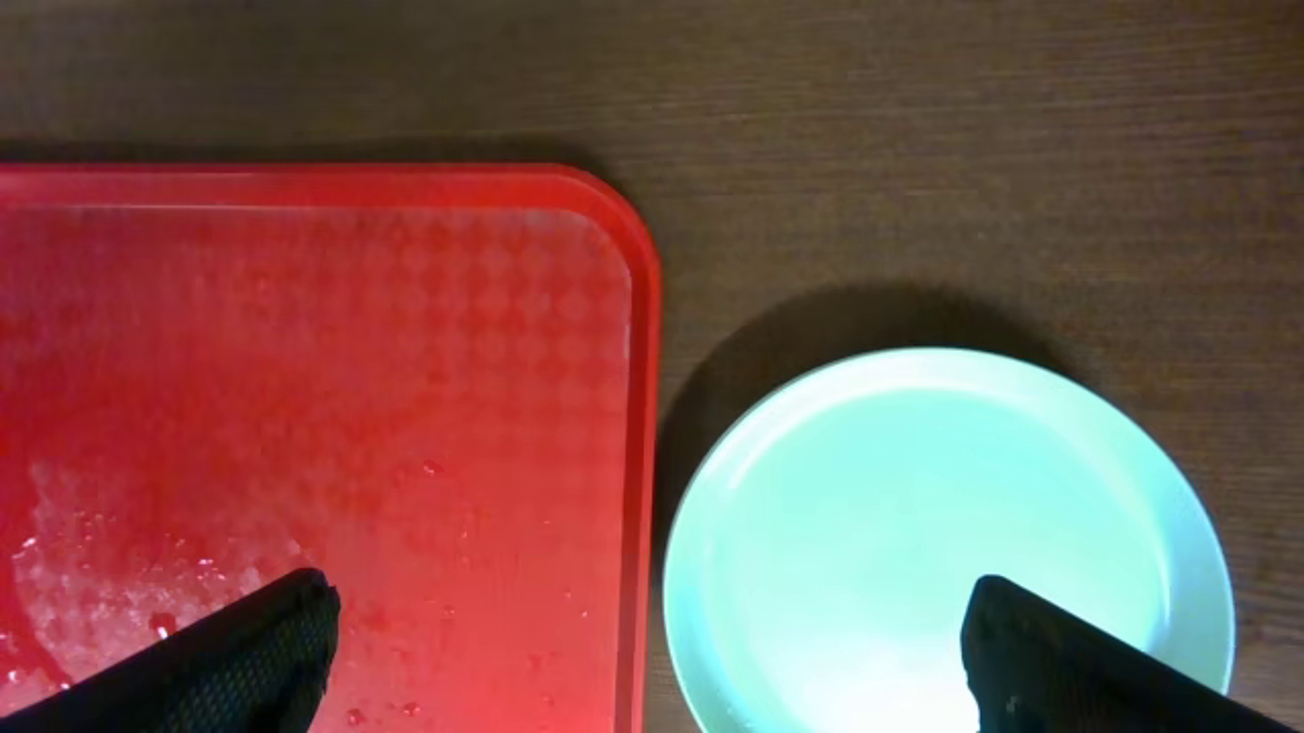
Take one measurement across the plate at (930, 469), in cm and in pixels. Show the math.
Real size ≈ 18.1 cm
Opposite edges: (671, 540), (1217, 540)
Apparent size = 1217 - 671 = 546 px
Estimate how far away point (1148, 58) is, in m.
0.242
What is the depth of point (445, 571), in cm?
29.0
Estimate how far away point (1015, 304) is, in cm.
25.1
